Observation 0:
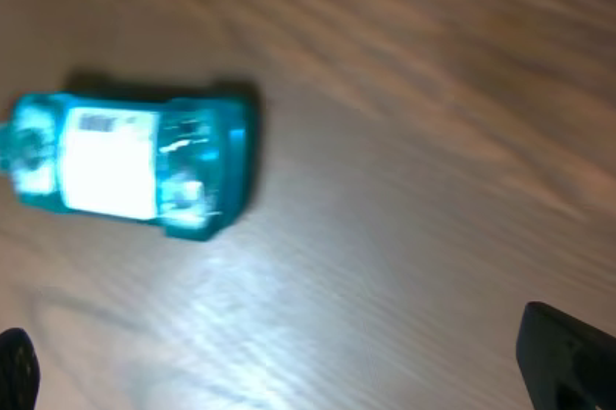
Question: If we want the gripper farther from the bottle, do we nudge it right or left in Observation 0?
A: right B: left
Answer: A

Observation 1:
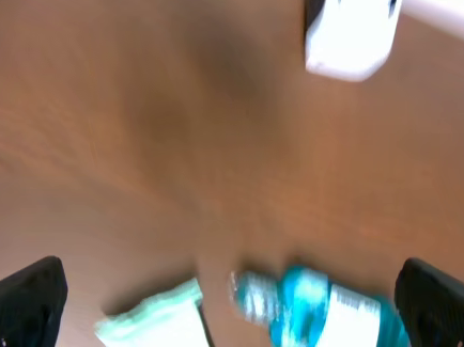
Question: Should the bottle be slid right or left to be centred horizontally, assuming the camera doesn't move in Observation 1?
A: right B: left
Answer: B

